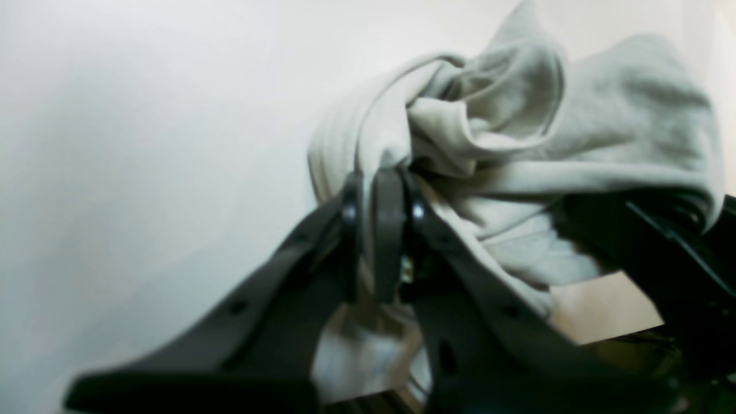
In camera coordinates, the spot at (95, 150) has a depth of 4.5 inches.
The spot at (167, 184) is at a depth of 4.9 inches.
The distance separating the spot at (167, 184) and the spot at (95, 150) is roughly 1.0 inches.
